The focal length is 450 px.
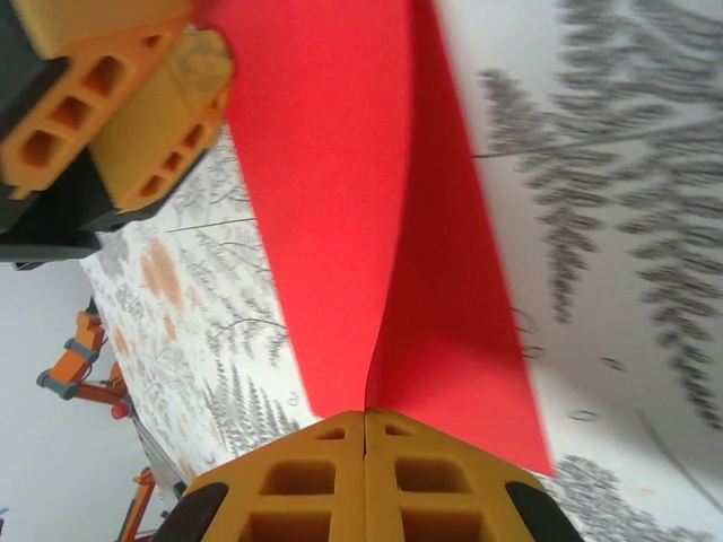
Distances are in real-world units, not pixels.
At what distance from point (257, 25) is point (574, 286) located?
0.363 feet

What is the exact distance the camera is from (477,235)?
9.4cm

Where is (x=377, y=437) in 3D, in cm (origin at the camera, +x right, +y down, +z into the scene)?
(0.3, 2.9, 7.8)

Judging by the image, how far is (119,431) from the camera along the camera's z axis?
67.2 centimetres

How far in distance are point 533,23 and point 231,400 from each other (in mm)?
249

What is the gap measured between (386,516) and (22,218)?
0.137m

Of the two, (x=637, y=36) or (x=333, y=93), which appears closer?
(x=637, y=36)

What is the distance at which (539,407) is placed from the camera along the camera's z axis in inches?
3.82

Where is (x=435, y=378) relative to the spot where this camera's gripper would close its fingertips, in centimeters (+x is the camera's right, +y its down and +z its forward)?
(1.9, -0.5, 2.6)

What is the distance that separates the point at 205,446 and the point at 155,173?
284mm

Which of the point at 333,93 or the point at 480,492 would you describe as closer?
the point at 480,492

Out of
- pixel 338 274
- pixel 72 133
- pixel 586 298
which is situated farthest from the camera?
pixel 338 274

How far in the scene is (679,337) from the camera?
0.234ft

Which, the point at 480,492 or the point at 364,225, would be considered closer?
the point at 480,492

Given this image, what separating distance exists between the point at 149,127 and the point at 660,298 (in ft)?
0.474

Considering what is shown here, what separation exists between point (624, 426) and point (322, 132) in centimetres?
9.8

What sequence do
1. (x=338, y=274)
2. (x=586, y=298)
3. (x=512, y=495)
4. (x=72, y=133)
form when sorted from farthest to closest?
(x=338, y=274)
(x=72, y=133)
(x=586, y=298)
(x=512, y=495)

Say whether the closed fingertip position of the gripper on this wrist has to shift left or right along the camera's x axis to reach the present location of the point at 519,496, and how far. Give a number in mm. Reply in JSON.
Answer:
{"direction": "right", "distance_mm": 21}

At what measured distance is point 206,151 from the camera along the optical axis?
0.165 m

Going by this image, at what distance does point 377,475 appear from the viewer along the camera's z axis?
2.59 inches

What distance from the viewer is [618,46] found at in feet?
0.213

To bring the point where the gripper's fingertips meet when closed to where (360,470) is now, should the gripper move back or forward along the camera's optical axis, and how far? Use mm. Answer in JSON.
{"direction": "back", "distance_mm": 26}

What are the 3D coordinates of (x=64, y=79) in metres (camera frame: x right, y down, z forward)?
(-0.064, -0.041, 0.095)

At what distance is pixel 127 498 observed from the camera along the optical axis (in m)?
0.689

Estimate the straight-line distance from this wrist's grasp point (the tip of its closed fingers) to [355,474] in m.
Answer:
0.027

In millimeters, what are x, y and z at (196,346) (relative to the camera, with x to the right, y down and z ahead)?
(-106, 49, 284)

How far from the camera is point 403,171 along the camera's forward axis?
0.104 m
